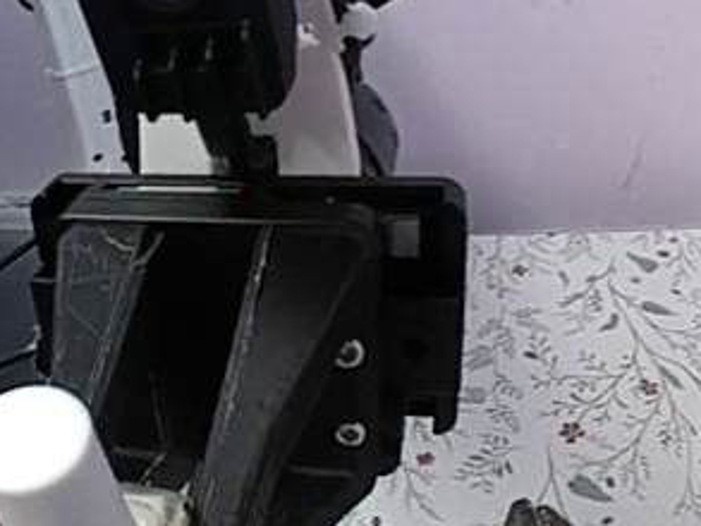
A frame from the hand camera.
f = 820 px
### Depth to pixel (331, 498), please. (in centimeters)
About 17.3 cm.

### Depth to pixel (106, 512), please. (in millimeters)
About 92 mm.

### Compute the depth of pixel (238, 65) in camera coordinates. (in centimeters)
About 14.0 cm.

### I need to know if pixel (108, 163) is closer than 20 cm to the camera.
No.

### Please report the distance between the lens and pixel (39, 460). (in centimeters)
About 8.4 cm.

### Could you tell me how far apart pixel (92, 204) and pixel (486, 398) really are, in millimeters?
About 455 mm.

